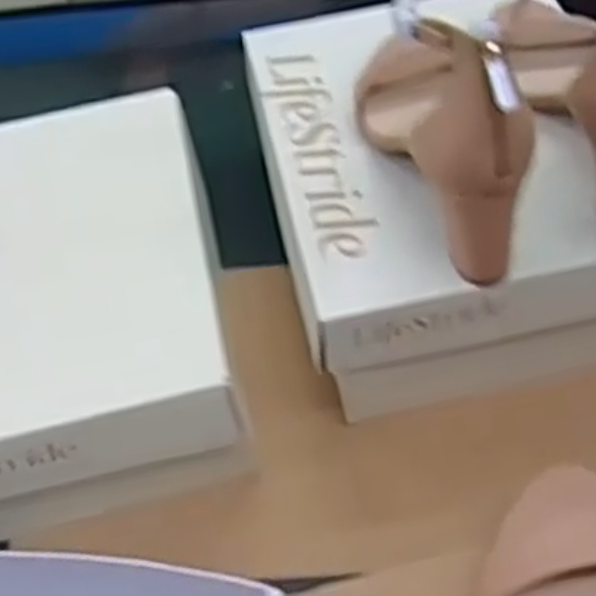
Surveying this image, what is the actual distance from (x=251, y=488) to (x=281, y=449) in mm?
30

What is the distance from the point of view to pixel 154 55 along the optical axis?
964 millimetres

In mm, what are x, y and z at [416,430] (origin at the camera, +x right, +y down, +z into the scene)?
(78, 86, 640)

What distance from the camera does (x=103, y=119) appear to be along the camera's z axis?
0.733 metres

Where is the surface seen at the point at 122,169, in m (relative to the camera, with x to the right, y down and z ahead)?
(-0.123, -0.091, 0.696)

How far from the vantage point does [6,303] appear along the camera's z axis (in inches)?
24.73

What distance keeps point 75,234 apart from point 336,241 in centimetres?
18.1

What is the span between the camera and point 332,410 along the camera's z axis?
63.6 cm

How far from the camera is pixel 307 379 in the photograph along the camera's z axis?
0.640 metres

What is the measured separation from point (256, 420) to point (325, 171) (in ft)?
0.555

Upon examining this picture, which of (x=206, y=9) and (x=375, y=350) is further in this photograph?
(x=206, y=9)

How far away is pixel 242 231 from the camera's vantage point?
778 mm

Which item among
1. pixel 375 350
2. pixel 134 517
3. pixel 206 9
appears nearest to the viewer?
pixel 375 350

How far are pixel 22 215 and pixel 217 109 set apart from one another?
0.244 m

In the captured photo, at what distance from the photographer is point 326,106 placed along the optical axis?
69.3 centimetres

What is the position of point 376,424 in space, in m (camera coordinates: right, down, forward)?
(0.052, 0.082, 0.639)

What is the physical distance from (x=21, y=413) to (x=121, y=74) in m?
0.470

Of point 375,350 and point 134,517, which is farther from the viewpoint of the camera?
point 134,517

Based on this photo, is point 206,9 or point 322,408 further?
point 206,9

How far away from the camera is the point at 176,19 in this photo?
0.953 m

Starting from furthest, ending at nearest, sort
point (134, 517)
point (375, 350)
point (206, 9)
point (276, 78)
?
point (206, 9) → point (276, 78) → point (134, 517) → point (375, 350)

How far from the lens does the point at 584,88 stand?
51.9 centimetres

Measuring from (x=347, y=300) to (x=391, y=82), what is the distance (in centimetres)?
16.3
